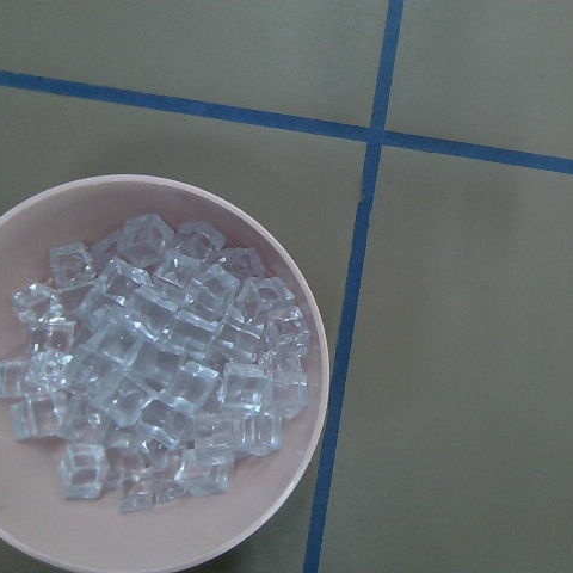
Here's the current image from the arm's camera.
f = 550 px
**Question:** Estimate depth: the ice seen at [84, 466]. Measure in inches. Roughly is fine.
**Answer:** Estimated at 13 inches.

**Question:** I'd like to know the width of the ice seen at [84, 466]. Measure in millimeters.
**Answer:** About 27 millimeters.

